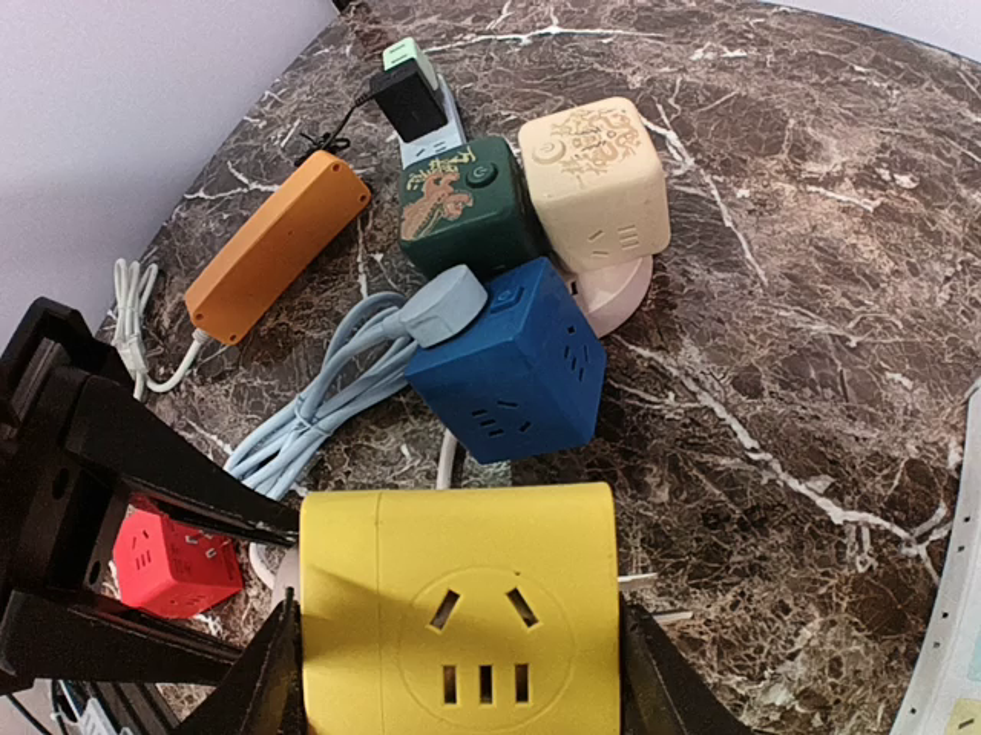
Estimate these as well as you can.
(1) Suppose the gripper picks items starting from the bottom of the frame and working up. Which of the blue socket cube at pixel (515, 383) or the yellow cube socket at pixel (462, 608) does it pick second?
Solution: the blue socket cube
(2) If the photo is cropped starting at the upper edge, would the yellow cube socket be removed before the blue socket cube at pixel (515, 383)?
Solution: no
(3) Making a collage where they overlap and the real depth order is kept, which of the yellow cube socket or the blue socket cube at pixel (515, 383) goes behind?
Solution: the blue socket cube
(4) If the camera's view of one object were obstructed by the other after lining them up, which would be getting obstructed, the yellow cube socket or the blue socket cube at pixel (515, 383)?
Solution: the blue socket cube
